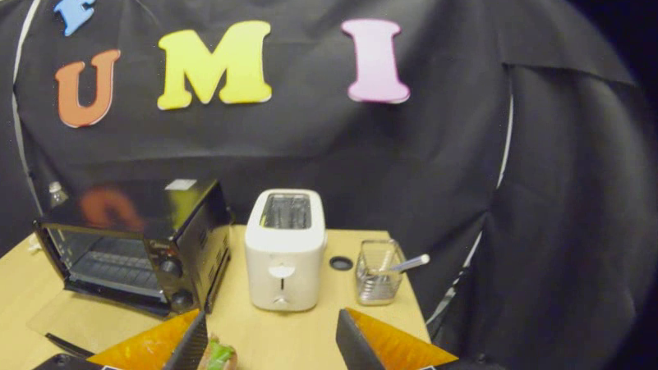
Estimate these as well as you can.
the oven at pixel (139,239) observed depth: 28cm
the white toaster at pixel (285,247) depth from viewpoint: 37cm
dist the white toaster at pixel (285,247) to the oven at pixel (139,239): 21cm
